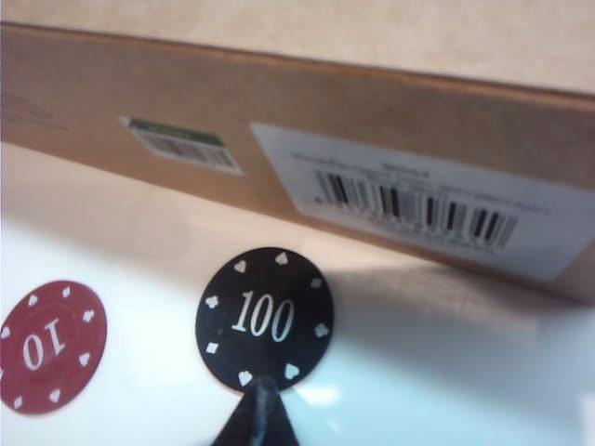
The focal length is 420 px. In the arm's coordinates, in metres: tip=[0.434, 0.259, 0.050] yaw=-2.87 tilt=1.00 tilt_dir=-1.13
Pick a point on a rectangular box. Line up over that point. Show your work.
Rectangular box: at (280, 122)
Going straight down, the gripper lands at: (278, 389)
Error right in the image ≈ 0.015 m
Error up in the image ≈ 0.039 m
Image right, in the arm's axes = (cos(yaw), sin(yaw)) = (cos(-2.87), sin(-2.87)) = (-0.963, -0.268)
Image up, in the arm's axes = (-sin(yaw), cos(yaw)) = (0.268, -0.963)
Move = error right × image right + error up × image up = 0.015 × (-0.963, -0.268) + 0.039 × (0.268, -0.963) = (-0.004, -0.042) m
Goal = tip + move = (0.434, 0.259) + (-0.004, -0.042) = (0.430, 0.217) m
Length of the move = √((-0.004)² + (-0.042)²) = 0.042 m
Already lined up (within 0.02 m)? 0.042 ≥ 0.02, so no
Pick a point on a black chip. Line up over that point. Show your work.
Black chip: at (265, 319)
Going straight down, the gripper lands at: (278, 389)
Error right in the image ≈ -0.004 m
Error up in the image ≈ 0.017 m
Image right, in the arm's axes = (cos(yaw), sin(yaw)) = (cos(-2.87), sin(-2.87)) = (-0.963, -0.268)
Image up, in the arm's axes = (-sin(yaw), cos(yaw)) = (0.268, -0.963)
Move = error right × image right + error up × image up = -0.004 × (-0.963, -0.268) + 0.017 × (0.268, -0.963) = (0.008, -0.015) m
Goal = tip + move = (0.434, 0.259) + (0.008, -0.015) = (0.442, 0.244) m
Length of the move = √(0.008² + (-0.015)²) = 0.017 m
Already lined up (within 0.02 m)? 0.017 < 0.02, so yes
